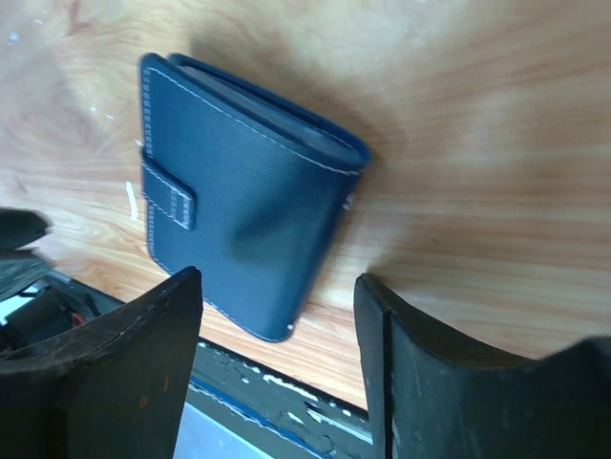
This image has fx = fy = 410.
For the card holder at (251, 164), what's the left/right correction for the gripper, in cm? Just the number. Positive means left. -> 0.6
